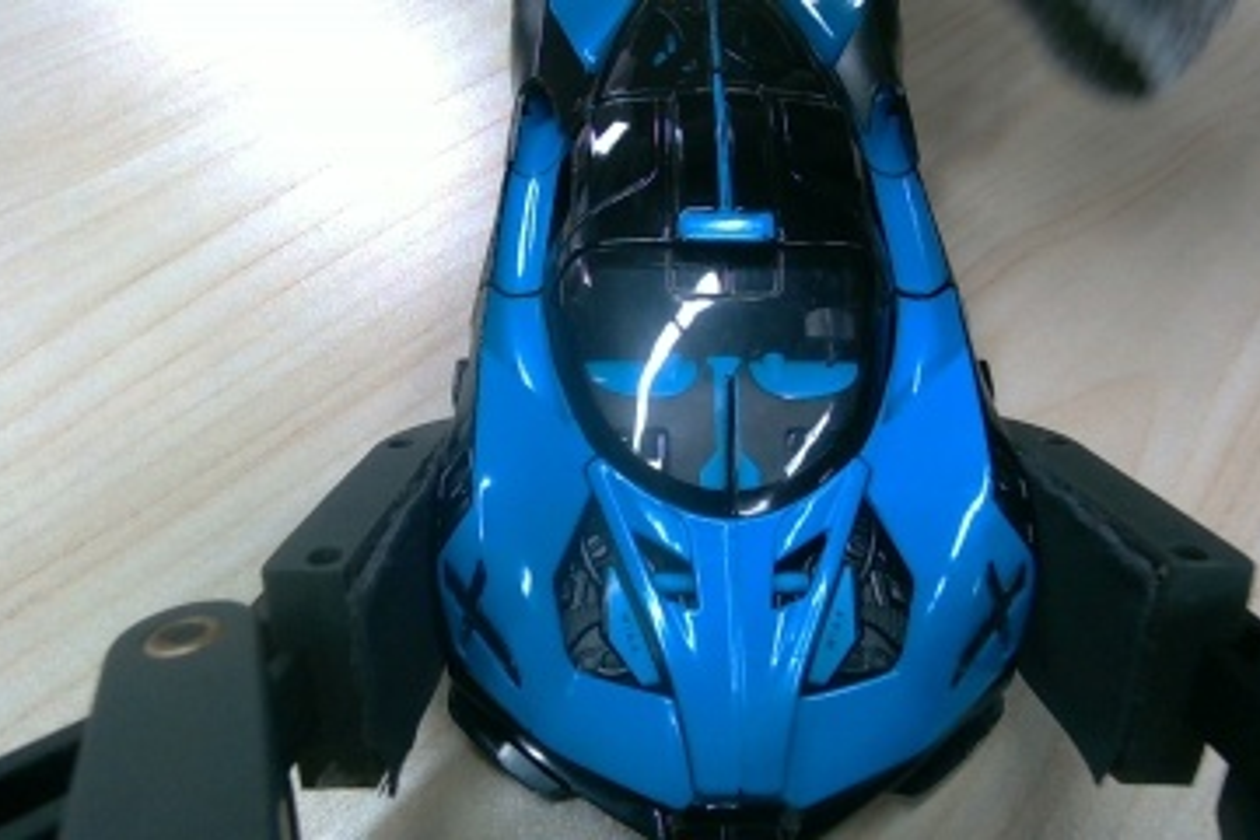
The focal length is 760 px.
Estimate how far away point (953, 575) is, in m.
0.072
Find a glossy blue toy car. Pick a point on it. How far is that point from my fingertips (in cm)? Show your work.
Where the fingertips would meet: pixel (709, 470), depth ≈ 11.4 cm
Glossy blue toy car: pixel (740, 572), depth ≈ 7.3 cm
Forward = object depth - fingertip depth = 7.3 - 11.4 = -4.1 cm
Right of the fingertips ≈ 0.0 cm
Down from the fingertips ≈ 0.7 cm
Straight-line distance = √(forward² + right² + down²) = √((-4.1)² + 0.0² + 0.7²) = 4.2 cm
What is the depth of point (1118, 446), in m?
0.116
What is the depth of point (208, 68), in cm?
16.3
